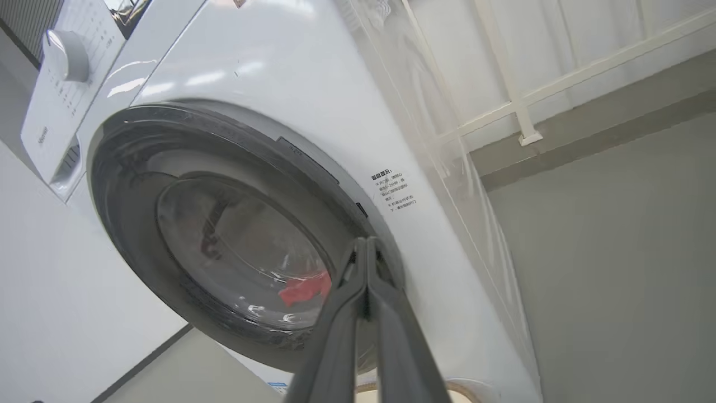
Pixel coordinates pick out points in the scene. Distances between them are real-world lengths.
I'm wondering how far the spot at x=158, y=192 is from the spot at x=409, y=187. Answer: 33cm
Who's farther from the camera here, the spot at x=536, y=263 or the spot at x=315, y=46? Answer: the spot at x=536, y=263
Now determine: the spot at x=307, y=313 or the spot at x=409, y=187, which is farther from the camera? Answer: the spot at x=307, y=313
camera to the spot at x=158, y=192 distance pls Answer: 36cm
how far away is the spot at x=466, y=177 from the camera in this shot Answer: 46cm
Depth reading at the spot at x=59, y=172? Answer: 42cm
